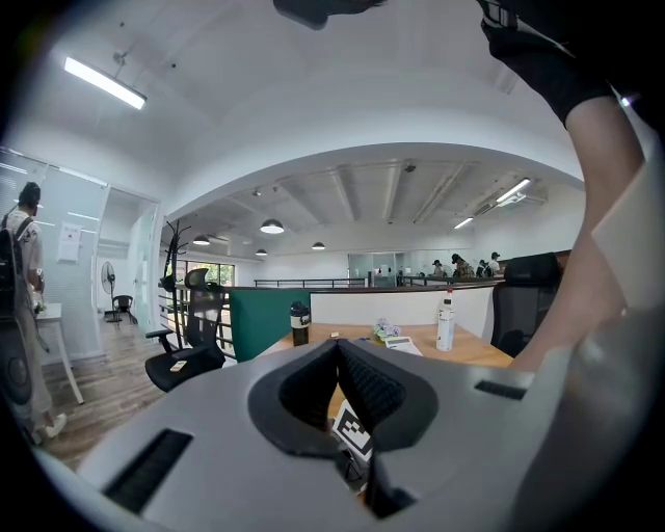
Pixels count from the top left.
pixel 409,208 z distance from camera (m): 4.54
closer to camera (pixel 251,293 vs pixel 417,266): pixel 251,293
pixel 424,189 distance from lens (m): 3.53
